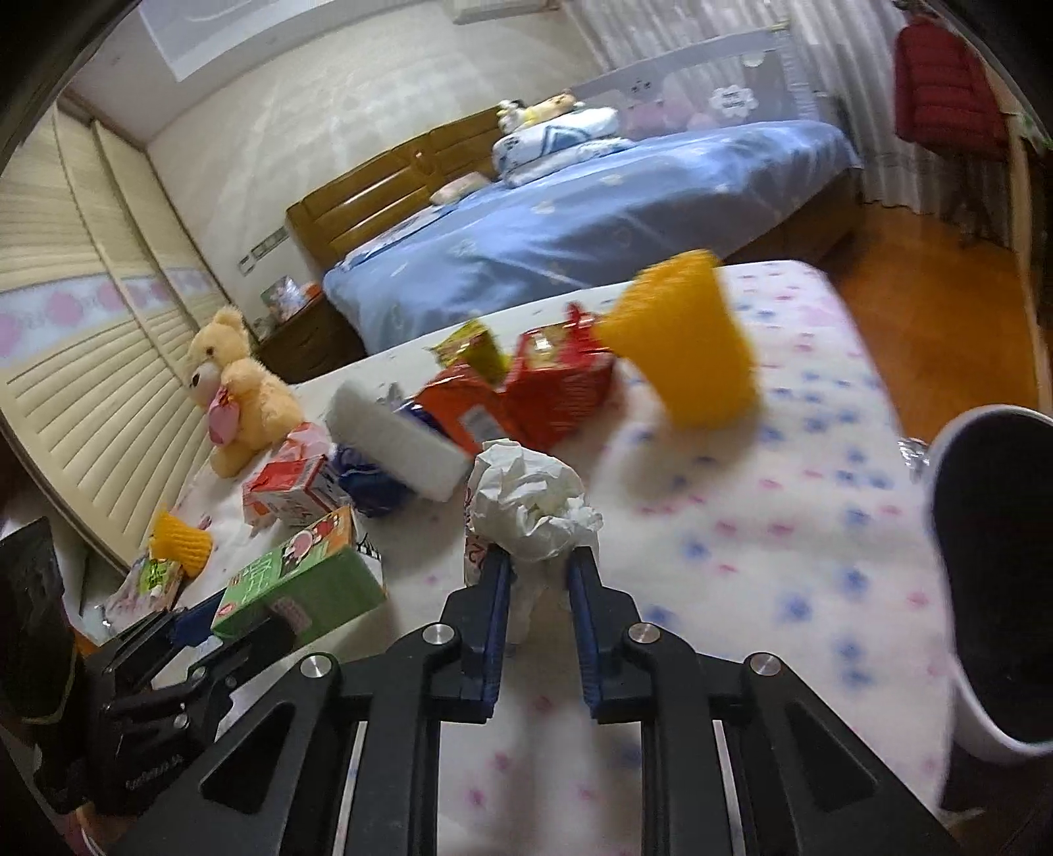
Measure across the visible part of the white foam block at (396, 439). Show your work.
Real span ≈ 2.8 cm
Opposite edges: (380, 466), (410, 418)
Span in the image = √((410 - 380)² + (466 - 418)²) = 57 px
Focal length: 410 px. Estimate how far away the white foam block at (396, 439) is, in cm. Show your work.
Distance from the camera = focal length × real span / span in the image = 410 × 2.8 / 57 = 20.1 cm
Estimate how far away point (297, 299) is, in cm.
178.5
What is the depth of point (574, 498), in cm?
12.1
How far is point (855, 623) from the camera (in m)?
0.096
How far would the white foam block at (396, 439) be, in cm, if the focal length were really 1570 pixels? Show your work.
Distance from the camera = focal length × real span / span in the image = 1570 × 2.8 / 57 = 77.1 cm
